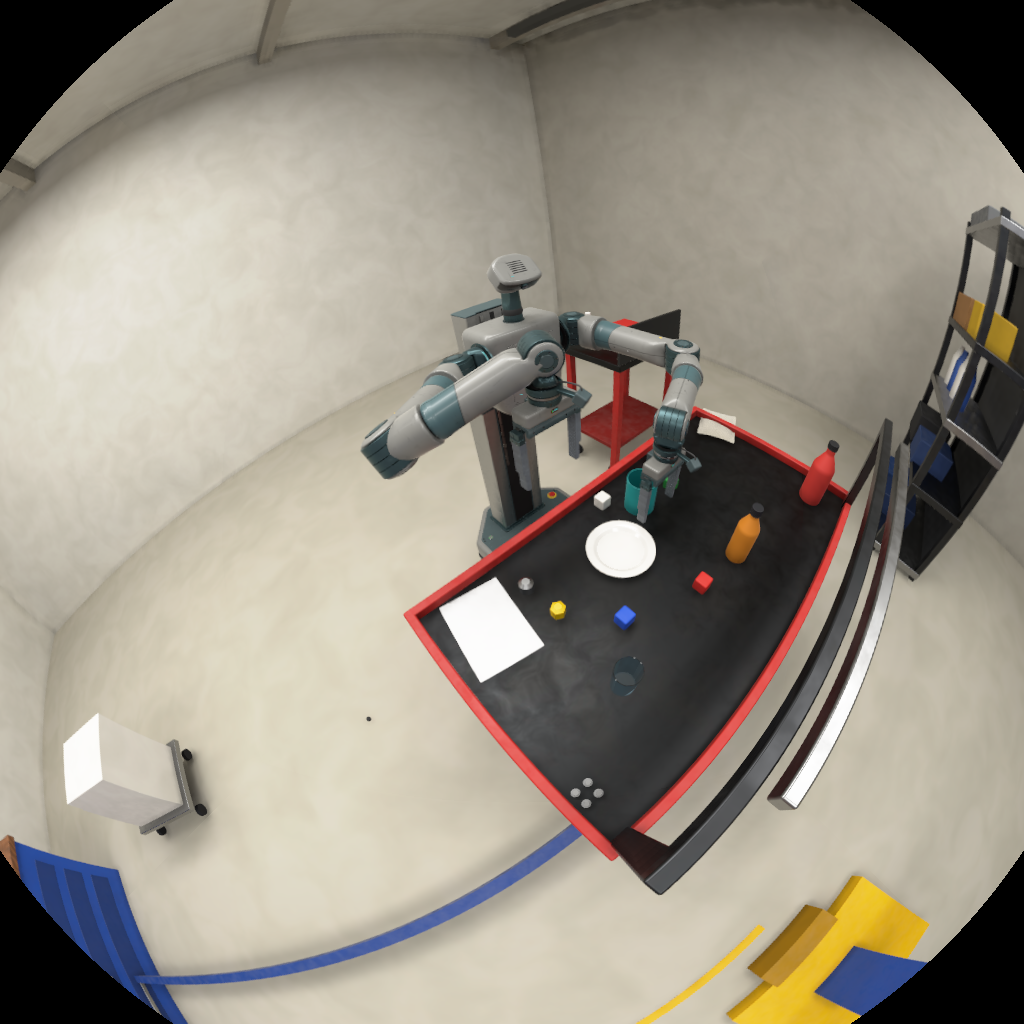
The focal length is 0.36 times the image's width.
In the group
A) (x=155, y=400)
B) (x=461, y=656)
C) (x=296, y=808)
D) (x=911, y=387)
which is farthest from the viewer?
(x=155, y=400)

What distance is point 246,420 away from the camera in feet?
9.858

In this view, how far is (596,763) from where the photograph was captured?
22.62 inches

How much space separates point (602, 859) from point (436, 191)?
522.6cm

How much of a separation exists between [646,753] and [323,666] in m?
1.695

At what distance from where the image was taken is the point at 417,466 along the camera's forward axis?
2699mm

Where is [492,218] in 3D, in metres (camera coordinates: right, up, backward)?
(-0.229, 3.453, -3.394)

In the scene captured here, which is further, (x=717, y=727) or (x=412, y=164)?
(x=412, y=164)

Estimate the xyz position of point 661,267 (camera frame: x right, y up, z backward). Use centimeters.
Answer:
(160.9, 263.2, -315.2)

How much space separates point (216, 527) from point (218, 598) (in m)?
0.922

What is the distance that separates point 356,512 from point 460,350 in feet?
5.365

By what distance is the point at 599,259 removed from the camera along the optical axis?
3.691 metres

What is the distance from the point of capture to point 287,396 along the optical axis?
3189mm

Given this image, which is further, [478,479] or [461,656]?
[478,479]

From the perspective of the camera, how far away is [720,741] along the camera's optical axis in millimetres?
528

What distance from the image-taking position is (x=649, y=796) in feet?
1.670

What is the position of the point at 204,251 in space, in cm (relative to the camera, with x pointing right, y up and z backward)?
(-269.4, 228.2, -184.5)

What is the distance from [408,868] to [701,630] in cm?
146.8

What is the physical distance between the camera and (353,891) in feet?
2.812

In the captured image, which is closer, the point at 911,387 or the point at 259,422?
the point at 911,387

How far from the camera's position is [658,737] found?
58.7 cm

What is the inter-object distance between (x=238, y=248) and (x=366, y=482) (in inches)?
101.68

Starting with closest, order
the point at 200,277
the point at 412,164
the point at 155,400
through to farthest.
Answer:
the point at 200,277 < the point at 155,400 < the point at 412,164
